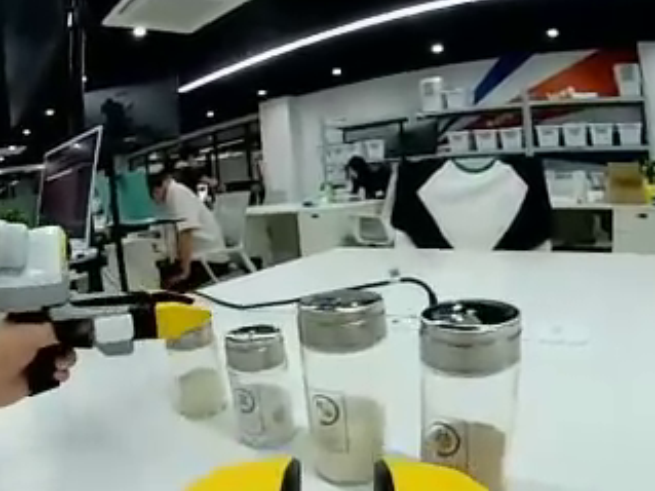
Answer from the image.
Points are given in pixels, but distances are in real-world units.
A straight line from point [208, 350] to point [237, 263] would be 2.46 m long.
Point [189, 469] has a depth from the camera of 0.28 m.
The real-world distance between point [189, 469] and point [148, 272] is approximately 2.16 m.
